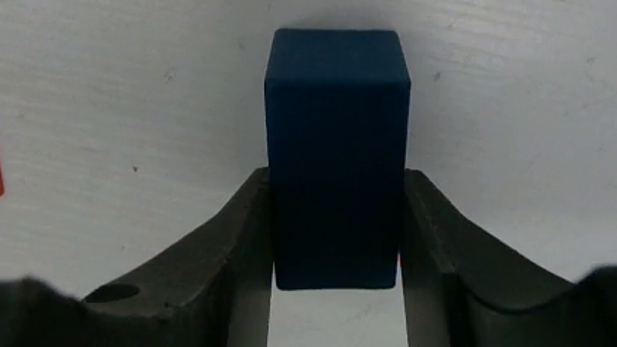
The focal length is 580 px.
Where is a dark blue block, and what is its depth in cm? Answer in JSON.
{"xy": [337, 89], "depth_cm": 12.0}
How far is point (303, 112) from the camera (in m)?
0.122
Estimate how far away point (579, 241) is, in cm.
17.2
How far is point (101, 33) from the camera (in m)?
0.140
